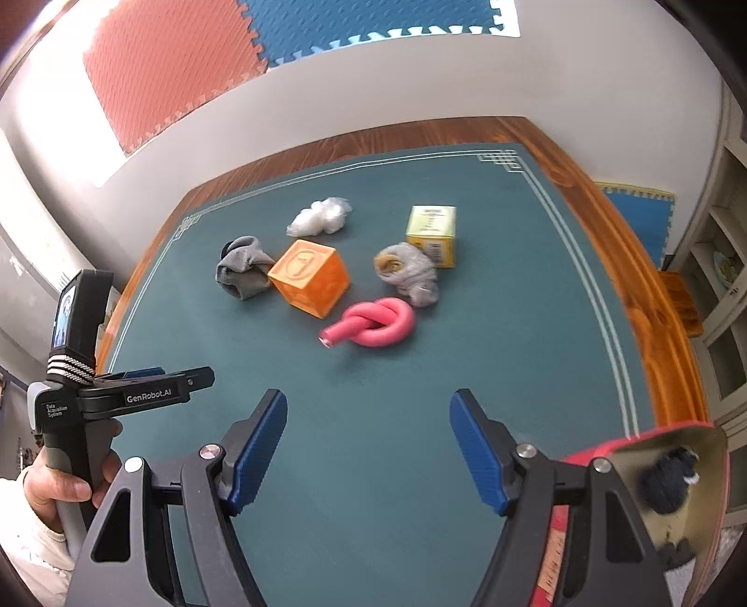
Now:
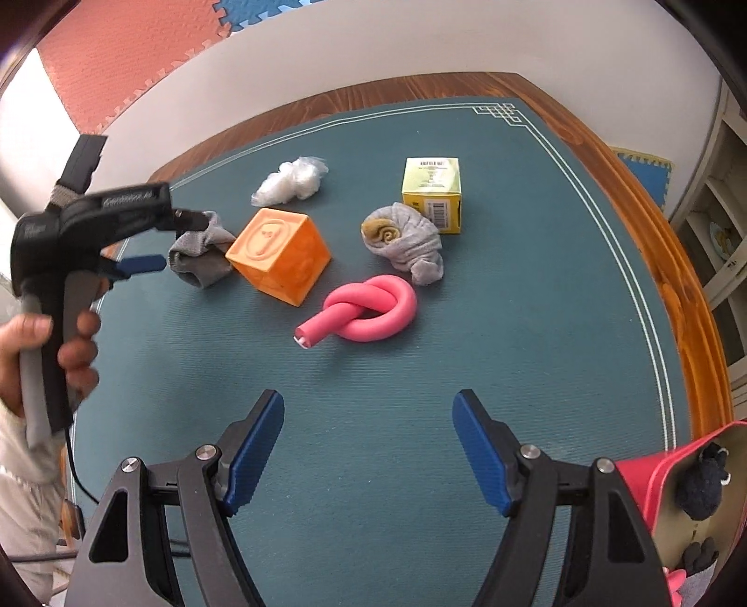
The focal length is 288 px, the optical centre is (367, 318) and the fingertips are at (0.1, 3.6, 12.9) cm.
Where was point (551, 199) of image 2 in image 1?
[534, 238]
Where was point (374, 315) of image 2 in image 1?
[380, 327]
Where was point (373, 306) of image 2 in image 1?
[380, 320]
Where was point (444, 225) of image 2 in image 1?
[439, 261]
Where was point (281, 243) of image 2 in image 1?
[313, 268]
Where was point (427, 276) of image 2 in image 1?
[423, 299]
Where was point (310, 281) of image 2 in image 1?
[333, 299]
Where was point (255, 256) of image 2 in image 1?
[292, 276]
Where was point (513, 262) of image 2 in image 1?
[495, 289]
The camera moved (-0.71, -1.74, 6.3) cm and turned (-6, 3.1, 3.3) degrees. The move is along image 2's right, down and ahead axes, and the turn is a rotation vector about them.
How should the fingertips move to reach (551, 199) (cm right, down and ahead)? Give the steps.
In image 1: (534, 238)
Lens distortion: too large to triangulate
Depth ≈ 22.2 cm
Right of the camera ≈ 18.1 cm
Down from the camera ≈ -11.7 cm
From the fingertips = (right, down, depth) - fingertips = (18.1, -11.7, 22.2) - (0.1, 3.6, 12.9) = (18.0, -15.3, 9.3) cm
Would closing now pinch that exact spot? no
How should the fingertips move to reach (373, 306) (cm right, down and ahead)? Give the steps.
In image 1: (380, 320)
Lens distortion: too large to triangulate
Depth ≈ 19.4 cm
Right of the camera = (x - centre x) * depth / focal length = (373 - 367) * 19.4 / 288 = 0.4 cm
Down from the camera = (y - centre y) * depth / focal length = (306 - 318) * 19.4 / 288 = -0.8 cm
From the fingertips = (right, down, depth) - fingertips = (0.4, -0.8, 19.4) - (0.1, 3.6, 12.9) = (0.3, -4.4, 6.5) cm
Would closing now pinch that exact spot? no
